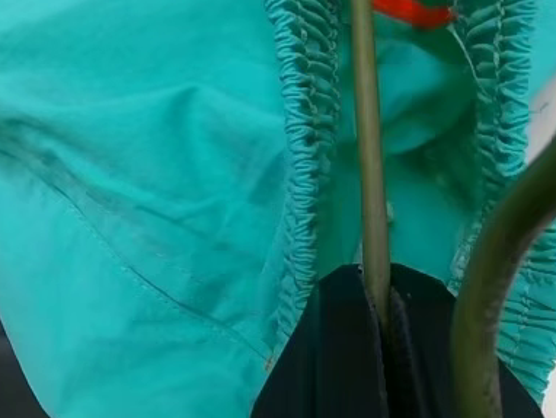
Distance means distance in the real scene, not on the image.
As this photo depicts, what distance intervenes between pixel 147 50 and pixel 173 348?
0.073 meters

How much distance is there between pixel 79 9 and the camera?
149 mm

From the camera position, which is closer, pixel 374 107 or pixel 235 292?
pixel 374 107

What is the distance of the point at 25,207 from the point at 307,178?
83 mm

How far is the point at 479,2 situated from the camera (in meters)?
0.097

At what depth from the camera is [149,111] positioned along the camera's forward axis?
0.446 ft

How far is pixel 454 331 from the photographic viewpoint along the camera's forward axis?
6.0 cm

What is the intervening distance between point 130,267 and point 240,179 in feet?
0.105

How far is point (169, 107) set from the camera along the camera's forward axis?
136mm

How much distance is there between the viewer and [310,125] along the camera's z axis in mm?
100

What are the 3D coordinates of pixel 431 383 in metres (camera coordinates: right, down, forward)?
(0.017, 0.020, 0.064)

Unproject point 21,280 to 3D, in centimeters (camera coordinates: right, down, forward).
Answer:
(-6.2, 1.7, 14.3)

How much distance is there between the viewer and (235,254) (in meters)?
0.130

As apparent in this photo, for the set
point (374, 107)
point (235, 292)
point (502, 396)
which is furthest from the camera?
point (235, 292)

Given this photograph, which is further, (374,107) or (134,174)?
(134,174)

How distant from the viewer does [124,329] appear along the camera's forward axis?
0.129m

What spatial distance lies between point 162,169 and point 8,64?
0.052 m

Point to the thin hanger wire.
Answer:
(366, 140)
